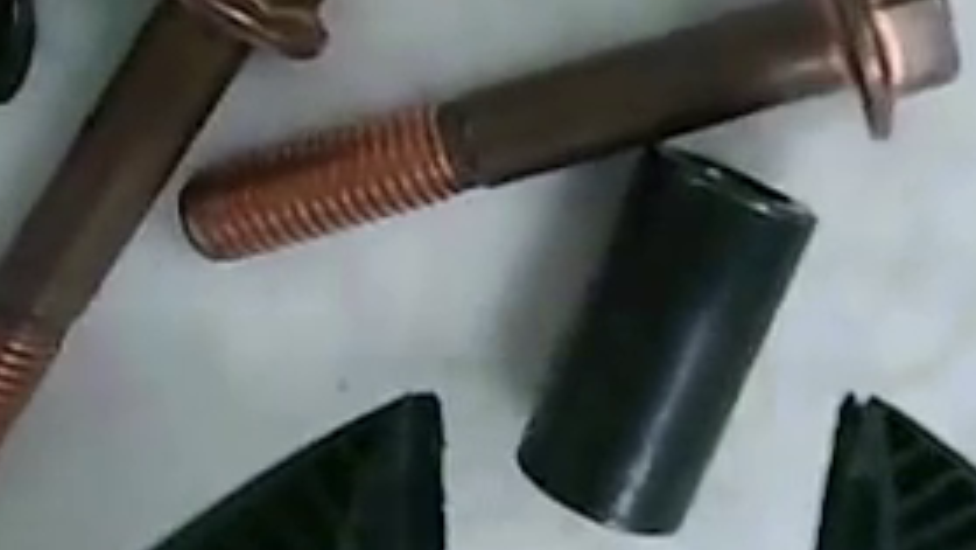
Query: The black sleeve, length end to end? Answer in a sentence.
Result: It's about 3.5 cm long.
Query: Guess how far the black sleeve is from the lens. Tell me briefly.
Result: Roughly 14.2 cm from the viewpoint.
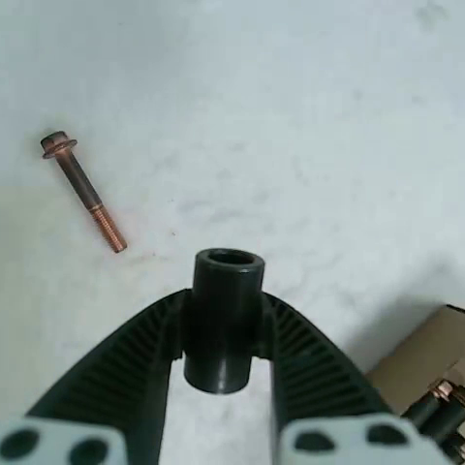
Query: Guess how far the bolt is from the lens. Tell me briefly.
Result: Roughly 23.4 cm from the viewpoint.
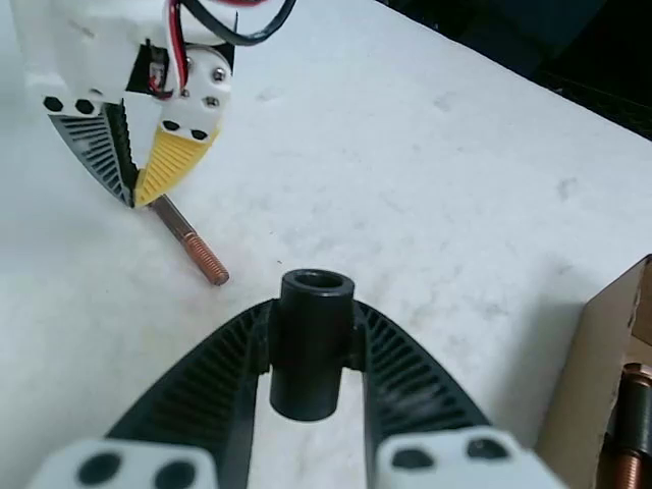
Query: Guess how far the upright sleeve is from the lens. Tell me briefly.
Result: Roughly 12.1 cm from the viewpoint.
